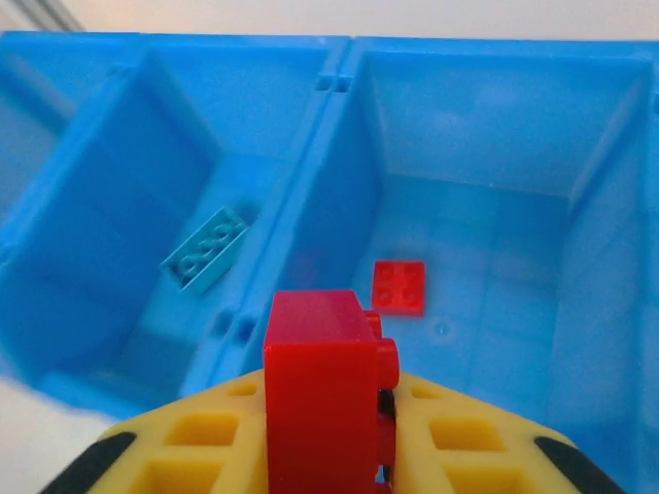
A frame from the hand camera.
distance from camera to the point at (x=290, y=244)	178 mm.
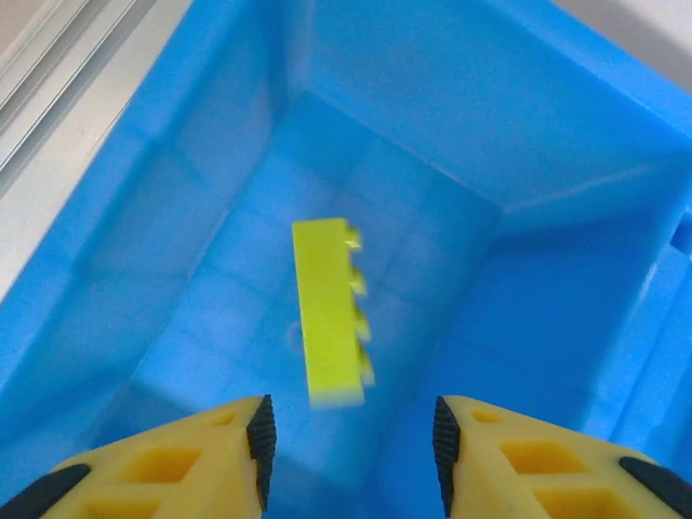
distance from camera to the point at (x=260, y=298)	207 mm.
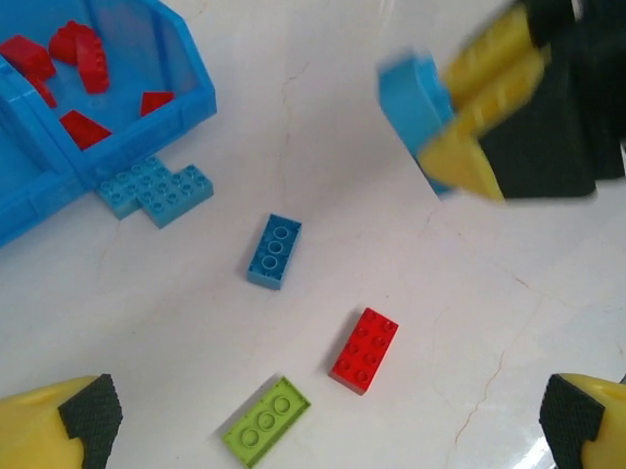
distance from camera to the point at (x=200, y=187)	410 mm.
